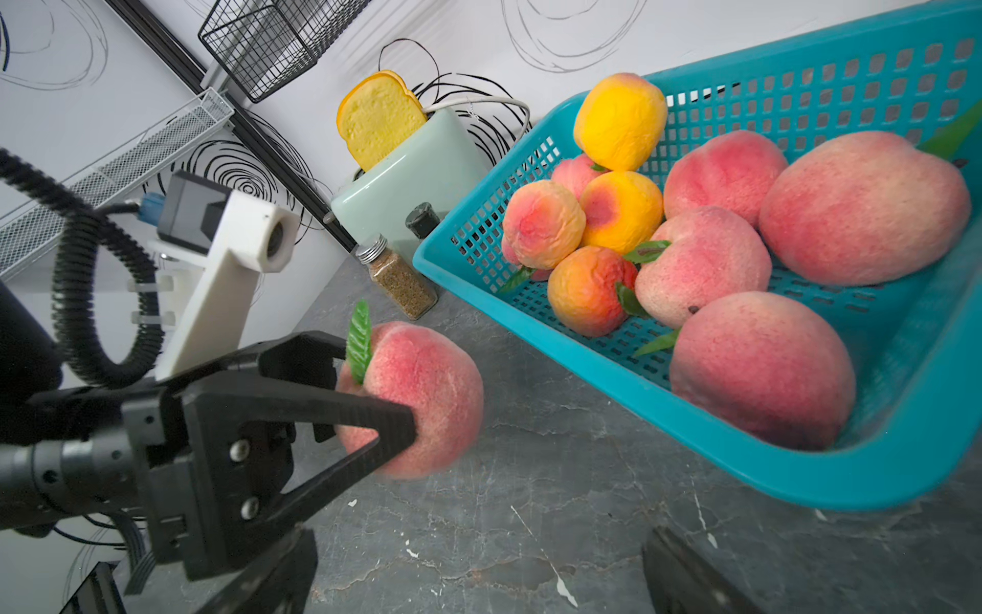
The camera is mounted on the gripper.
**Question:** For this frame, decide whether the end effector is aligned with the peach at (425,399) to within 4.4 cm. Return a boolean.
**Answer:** true

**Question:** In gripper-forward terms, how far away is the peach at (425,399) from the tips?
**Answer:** 0.054 m

